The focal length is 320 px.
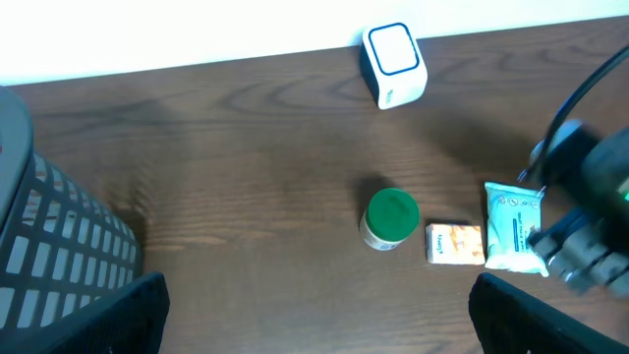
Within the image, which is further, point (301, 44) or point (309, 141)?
point (301, 44)

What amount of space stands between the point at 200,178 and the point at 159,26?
268 millimetres

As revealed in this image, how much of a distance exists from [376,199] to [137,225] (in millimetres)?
362

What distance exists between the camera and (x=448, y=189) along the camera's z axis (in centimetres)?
51.1

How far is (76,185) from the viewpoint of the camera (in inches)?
12.44

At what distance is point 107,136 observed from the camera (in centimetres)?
54.7

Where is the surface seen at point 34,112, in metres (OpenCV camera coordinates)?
(-0.506, -0.116, 0.566)

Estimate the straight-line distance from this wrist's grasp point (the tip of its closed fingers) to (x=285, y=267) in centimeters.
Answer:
38.0

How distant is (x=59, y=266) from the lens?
0.27m

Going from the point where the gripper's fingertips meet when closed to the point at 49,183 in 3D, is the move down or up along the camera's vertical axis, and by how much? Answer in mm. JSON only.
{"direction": "up", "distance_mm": 29}

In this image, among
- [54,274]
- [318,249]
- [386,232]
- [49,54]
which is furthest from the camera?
[49,54]

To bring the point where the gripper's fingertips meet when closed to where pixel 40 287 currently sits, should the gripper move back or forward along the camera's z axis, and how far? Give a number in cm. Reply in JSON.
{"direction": "forward", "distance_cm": 15.6}

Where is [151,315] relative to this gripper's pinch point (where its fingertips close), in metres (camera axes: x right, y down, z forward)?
(-0.046, 0.006, -0.005)

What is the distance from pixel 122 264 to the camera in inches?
15.09

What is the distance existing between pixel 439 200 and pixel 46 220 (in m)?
0.48

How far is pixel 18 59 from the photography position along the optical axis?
0.55 m

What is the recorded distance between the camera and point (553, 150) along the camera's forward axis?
265mm

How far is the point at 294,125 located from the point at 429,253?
301mm

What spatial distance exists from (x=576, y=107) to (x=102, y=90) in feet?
2.86

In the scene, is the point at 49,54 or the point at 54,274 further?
the point at 49,54

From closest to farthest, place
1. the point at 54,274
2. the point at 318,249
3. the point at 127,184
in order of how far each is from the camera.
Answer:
the point at 54,274, the point at 318,249, the point at 127,184

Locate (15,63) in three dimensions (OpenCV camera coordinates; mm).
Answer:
(-532, -201, 558)

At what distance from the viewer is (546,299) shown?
44.6 cm

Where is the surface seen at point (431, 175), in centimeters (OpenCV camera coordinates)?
(18.7, -0.3, 52.1)

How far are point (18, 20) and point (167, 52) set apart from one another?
210mm

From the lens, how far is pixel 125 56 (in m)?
0.58

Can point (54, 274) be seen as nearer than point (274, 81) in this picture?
Yes
